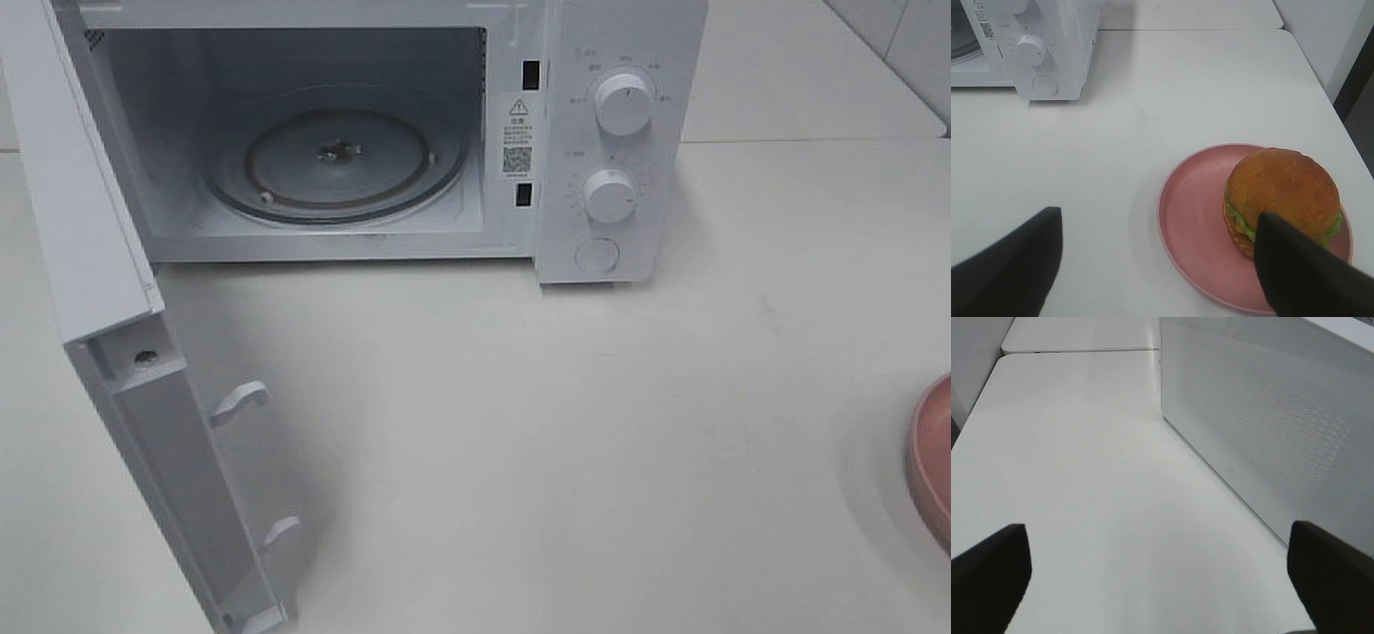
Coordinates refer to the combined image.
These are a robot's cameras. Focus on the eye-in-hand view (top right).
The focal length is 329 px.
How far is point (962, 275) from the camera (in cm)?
7.7
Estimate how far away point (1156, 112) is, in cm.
52.3
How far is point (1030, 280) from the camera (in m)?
0.087
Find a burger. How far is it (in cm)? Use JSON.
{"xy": [1280, 196], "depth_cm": 28.5}
